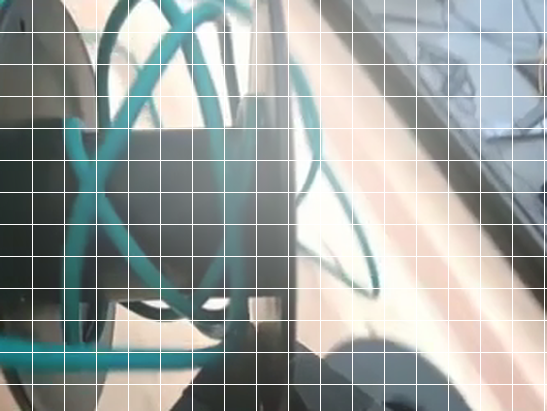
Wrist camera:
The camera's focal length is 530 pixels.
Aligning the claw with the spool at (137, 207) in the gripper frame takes 0.9 in to the left and 1.3 in up.
